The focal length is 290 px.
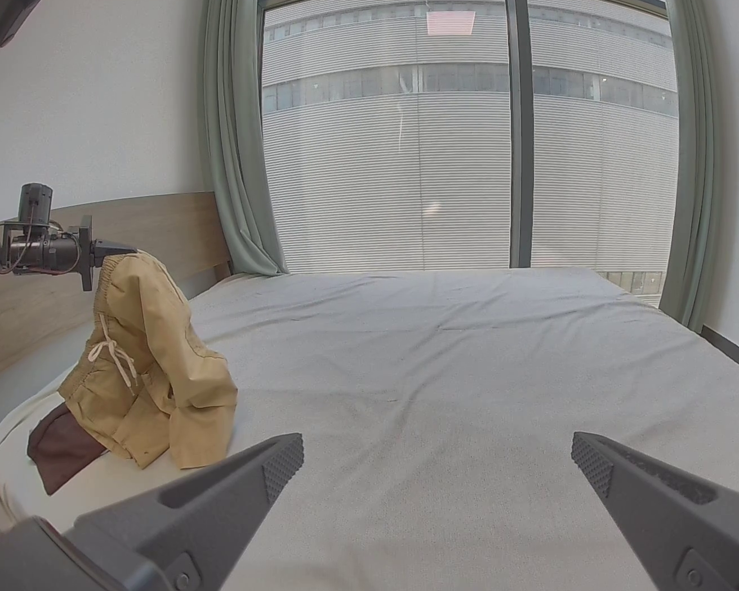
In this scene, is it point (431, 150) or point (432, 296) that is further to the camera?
point (431, 150)

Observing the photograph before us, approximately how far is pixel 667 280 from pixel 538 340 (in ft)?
4.07

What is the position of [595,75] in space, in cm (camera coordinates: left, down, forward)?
(-107.8, -114.2, 95.8)

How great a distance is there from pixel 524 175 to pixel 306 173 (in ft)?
3.78

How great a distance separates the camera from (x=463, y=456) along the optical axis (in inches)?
14.95

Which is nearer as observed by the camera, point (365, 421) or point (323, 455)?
point (323, 455)

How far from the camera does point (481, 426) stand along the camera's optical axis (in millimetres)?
427

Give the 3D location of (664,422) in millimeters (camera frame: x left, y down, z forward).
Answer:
(-477, 223, 304)

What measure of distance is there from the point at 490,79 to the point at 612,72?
0.67 m

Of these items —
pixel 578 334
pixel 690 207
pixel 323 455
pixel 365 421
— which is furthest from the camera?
pixel 690 207

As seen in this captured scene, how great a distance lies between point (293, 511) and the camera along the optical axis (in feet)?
1.12

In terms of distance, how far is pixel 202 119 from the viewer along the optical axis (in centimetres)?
138.2

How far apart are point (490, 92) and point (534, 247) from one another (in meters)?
0.85

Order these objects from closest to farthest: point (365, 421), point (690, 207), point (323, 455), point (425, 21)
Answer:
point (323, 455) → point (365, 421) → point (690, 207) → point (425, 21)

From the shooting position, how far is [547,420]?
40.1 cm

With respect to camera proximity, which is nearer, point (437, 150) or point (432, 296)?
point (432, 296)

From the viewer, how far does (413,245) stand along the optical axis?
155.9 cm

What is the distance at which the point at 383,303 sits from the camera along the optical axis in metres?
1.03

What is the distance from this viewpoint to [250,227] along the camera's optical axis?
151.3 centimetres

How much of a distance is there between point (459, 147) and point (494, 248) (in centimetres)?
57.5

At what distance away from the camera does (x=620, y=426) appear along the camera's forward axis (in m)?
0.34

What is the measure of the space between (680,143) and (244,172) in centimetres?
227.4

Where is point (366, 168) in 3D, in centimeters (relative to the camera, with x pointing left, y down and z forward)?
(3.1, -67.3, 149.4)
